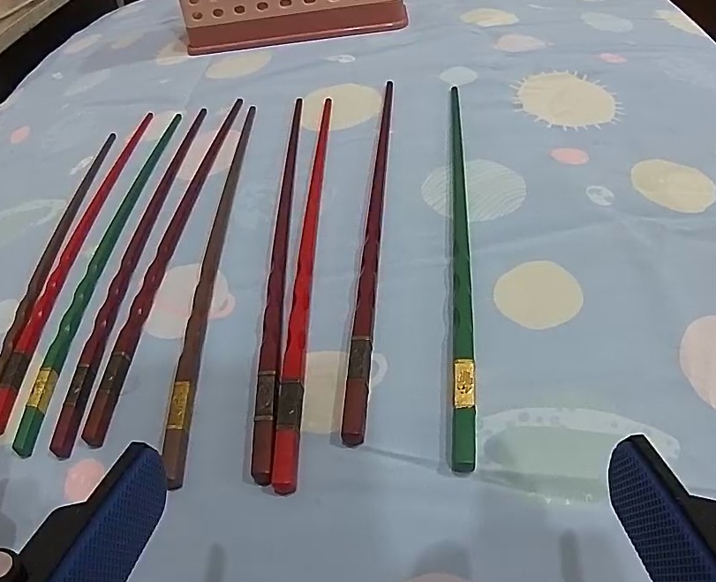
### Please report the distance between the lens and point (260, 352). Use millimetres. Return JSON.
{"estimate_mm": 206}

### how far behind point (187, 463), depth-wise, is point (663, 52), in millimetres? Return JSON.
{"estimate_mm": 171}

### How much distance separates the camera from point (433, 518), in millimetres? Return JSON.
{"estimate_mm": 155}

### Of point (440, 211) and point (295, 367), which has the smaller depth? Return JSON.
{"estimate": "point (295, 367)"}

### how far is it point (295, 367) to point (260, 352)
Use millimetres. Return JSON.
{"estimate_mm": 20}

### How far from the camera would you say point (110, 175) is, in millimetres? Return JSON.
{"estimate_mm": 304}

